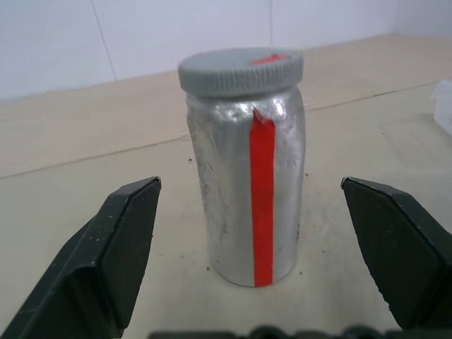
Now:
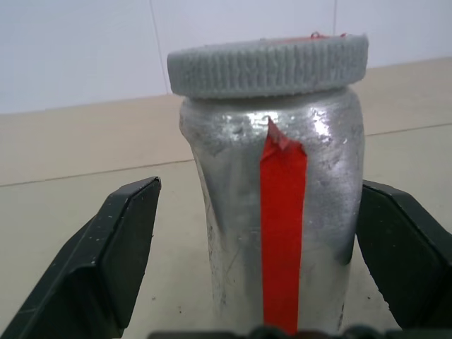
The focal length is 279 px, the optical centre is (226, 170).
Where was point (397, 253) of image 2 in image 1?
on the gripper
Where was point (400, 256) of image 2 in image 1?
on the gripper
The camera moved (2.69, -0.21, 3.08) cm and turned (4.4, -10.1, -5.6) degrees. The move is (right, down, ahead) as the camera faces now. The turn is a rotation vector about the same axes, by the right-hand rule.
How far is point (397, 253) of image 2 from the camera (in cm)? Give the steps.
In image 1: it moves with the camera, so can't triangulate
Depth: about 7.0 cm
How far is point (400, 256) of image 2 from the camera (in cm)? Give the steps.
In image 1: it moves with the camera, so can't triangulate
Depth: about 6.9 cm
